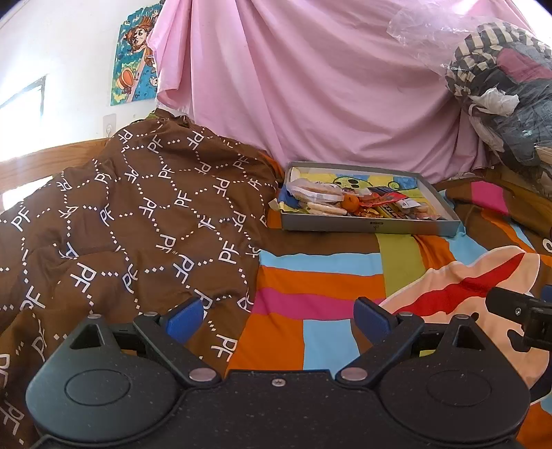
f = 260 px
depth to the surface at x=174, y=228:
36.7 cm
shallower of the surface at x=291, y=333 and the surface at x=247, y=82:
the surface at x=291, y=333
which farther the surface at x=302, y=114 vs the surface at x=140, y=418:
the surface at x=302, y=114
